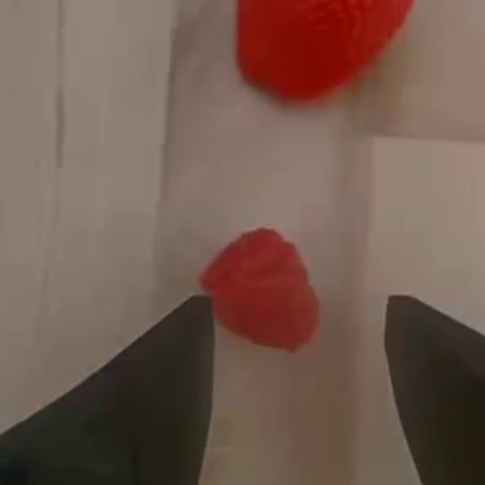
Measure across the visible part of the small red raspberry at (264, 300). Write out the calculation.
True size: about 2.7 cm
Edge pixels: (236, 240), (288, 351)
Apparent size = sqrt((288 - 236)^2 + (351 - 240)^2) = 123 px
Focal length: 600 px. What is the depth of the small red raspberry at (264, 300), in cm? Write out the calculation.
Depth = focal length * true size / apparent size = 600 * 2.7 / 123 = 13.2 cm
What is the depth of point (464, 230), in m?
0.148
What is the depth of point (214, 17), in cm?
15.4
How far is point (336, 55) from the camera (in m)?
0.133
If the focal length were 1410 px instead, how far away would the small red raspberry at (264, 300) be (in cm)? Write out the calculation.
Depth = focal length * true size / apparent size = 1410 * 2.7 / 123 = 31.0 cm
